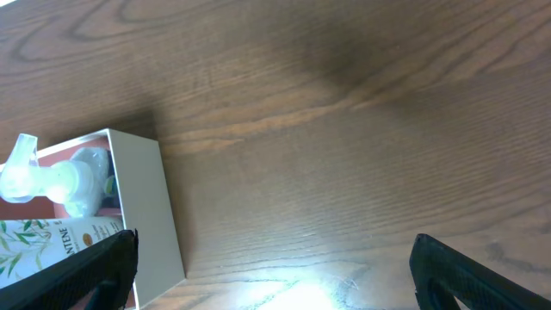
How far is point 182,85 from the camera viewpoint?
1.274ft

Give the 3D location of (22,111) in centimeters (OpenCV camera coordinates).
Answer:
(-40.1, -6.8, 44.3)

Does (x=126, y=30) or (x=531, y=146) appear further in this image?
(x=126, y=30)

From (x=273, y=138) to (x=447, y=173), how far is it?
20.2 cm

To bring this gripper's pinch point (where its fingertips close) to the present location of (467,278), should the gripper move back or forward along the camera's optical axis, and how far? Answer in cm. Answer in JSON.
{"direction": "back", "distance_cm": 2.6}

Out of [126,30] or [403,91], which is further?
[126,30]

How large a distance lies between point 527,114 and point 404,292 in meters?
0.233

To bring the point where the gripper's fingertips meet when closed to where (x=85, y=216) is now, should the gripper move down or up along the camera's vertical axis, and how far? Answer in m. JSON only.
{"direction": "down", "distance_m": 0.027}

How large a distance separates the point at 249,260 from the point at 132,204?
0.150 m

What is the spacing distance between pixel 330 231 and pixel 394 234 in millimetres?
71

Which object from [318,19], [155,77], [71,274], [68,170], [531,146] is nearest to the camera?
[71,274]

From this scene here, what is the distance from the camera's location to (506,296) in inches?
2.33

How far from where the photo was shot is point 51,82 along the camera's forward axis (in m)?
0.438

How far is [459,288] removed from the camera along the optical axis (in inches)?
2.85

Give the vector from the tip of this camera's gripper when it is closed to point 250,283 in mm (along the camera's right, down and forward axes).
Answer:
(-28, 123, 244)

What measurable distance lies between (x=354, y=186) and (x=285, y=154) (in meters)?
0.090

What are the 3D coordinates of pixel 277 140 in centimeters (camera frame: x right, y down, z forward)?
(0.6, -1.6, 35.1)

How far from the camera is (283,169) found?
34.6 cm

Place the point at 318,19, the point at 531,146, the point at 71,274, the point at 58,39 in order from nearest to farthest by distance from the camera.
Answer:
the point at 71,274 < the point at 531,146 < the point at 318,19 < the point at 58,39

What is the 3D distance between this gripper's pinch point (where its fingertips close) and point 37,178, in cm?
24.1

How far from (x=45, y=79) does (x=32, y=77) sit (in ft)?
0.087

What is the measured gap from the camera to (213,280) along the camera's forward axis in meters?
0.349

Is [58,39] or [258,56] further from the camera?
[58,39]

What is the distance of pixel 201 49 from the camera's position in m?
0.389

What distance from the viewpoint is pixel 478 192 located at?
0.299m

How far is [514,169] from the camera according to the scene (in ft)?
0.965

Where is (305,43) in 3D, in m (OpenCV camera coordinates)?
(0.041, -0.142, 0.358)
